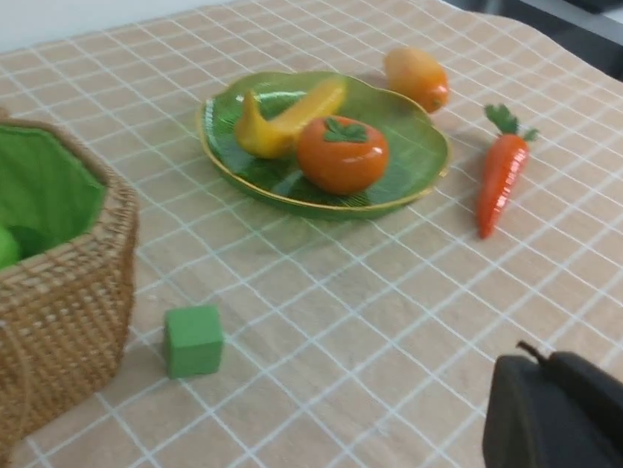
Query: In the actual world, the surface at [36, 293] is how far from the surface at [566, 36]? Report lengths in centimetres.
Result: 131.1 cm
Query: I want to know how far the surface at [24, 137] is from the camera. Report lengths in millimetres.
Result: 437 mm
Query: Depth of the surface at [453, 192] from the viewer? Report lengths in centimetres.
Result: 72.3 cm
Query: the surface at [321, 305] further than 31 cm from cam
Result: yes
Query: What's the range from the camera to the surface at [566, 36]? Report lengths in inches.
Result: 54.8 in
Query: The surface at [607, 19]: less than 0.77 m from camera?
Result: no
